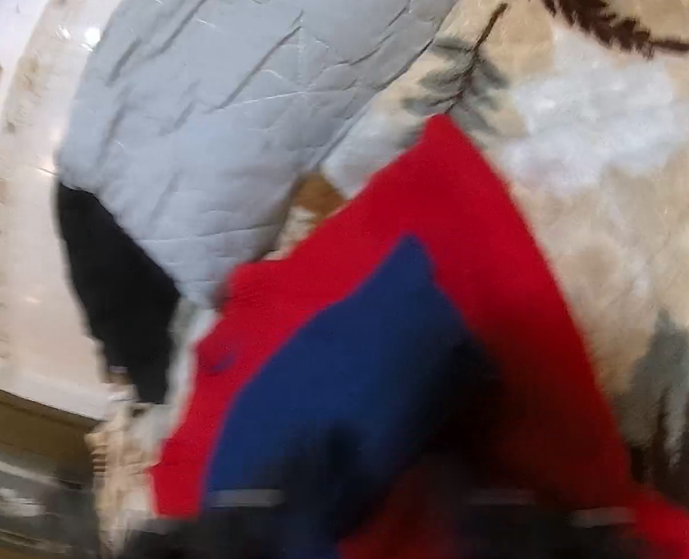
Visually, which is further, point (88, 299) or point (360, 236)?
point (88, 299)

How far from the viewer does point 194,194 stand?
0.823 ft

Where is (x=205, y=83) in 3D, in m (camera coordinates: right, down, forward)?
(-0.110, -0.159, 0.232)

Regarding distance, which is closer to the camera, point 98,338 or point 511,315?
point 511,315

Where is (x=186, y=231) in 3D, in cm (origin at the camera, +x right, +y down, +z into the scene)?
(-12.6, -4.2, 26.3)

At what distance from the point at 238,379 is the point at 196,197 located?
14.2 centimetres

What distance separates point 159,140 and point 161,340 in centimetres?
29.9

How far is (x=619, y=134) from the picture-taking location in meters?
0.088

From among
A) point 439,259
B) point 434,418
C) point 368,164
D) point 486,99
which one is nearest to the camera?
point 434,418

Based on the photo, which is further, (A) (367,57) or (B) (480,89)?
(A) (367,57)

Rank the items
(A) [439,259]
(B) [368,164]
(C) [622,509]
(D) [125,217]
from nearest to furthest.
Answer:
(C) [622,509] → (A) [439,259] → (B) [368,164] → (D) [125,217]

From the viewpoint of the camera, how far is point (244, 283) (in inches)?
9.59

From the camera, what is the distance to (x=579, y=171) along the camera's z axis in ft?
0.332

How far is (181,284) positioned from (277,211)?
11.3cm

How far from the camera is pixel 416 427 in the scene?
0.107 meters

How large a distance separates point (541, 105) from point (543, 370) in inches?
4.71

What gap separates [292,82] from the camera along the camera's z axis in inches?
8.46

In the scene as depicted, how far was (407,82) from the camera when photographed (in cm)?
18.1

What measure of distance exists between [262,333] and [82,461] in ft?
4.368

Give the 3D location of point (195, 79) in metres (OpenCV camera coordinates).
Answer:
(-0.121, -0.167, 0.235)

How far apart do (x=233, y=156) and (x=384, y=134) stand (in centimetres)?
11.2

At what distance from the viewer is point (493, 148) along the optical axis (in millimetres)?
138

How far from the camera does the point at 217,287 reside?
0.945 feet
